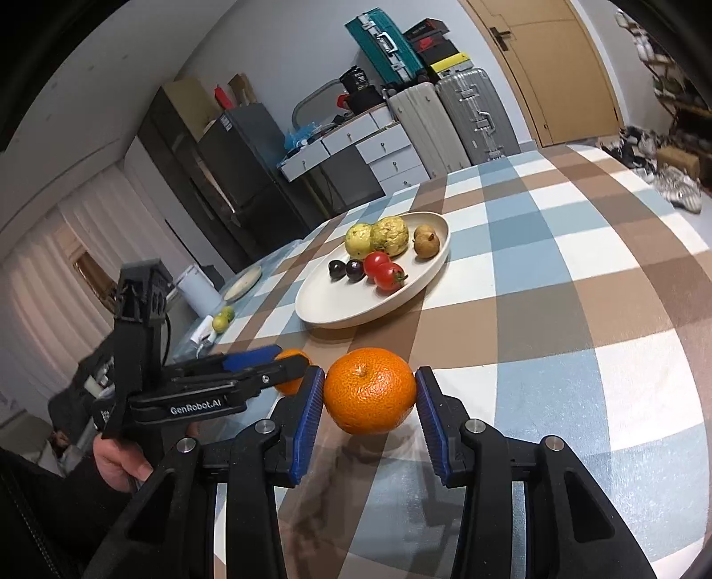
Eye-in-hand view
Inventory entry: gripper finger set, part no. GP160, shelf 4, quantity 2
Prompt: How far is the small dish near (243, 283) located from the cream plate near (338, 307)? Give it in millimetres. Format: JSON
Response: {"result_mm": 900}

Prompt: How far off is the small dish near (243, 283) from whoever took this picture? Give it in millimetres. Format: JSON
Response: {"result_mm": 1061}

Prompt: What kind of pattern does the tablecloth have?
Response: A checked pattern

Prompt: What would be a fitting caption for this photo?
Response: A gripper holds an orange at a table, with a plate of fruit behind it.

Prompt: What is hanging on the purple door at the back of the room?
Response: The door isn't purple; it's light brown.

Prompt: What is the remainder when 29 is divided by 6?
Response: Five

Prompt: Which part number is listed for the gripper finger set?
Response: The gripper finger set is listed as part number GP160.

